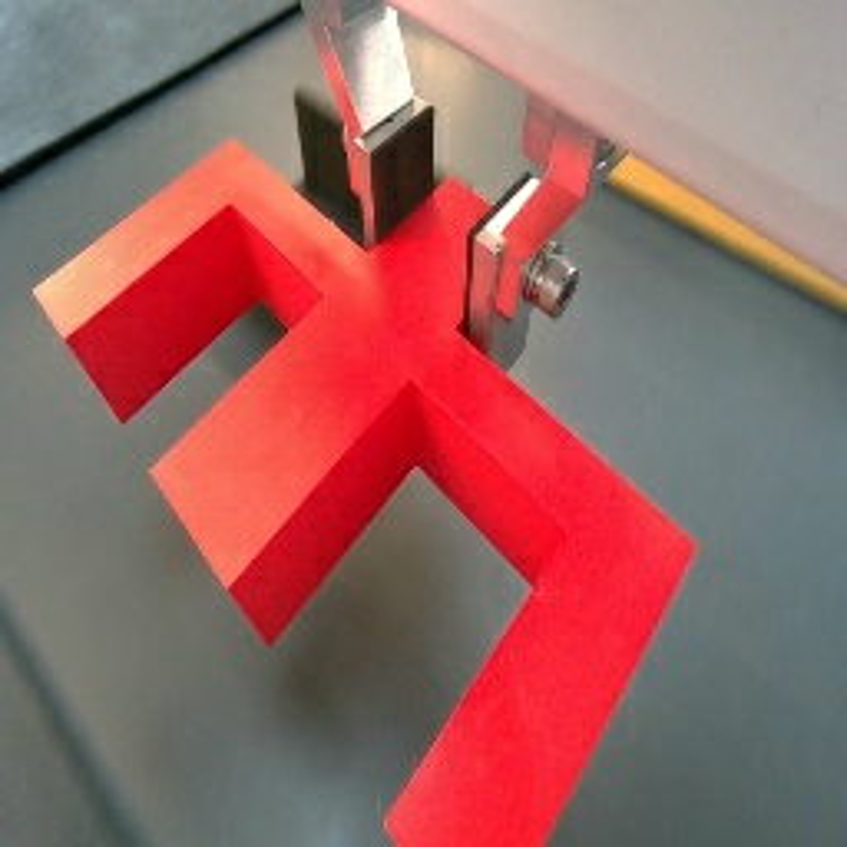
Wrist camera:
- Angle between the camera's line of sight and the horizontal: 53°
